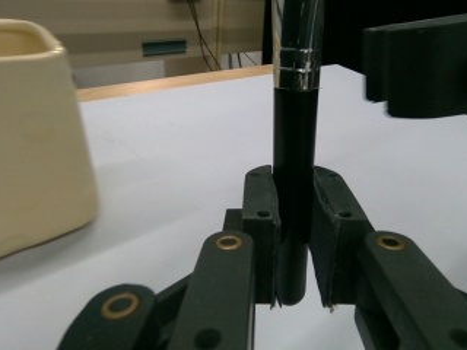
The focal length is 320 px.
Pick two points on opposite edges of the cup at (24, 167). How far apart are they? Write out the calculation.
Physical span: about 13.1 cm
Edge pixels: (24, 21), (24, 248)
Apparent span = 248 - 21 = 227 px
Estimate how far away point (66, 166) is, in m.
0.17
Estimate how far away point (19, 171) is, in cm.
15.4
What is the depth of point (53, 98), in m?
0.15
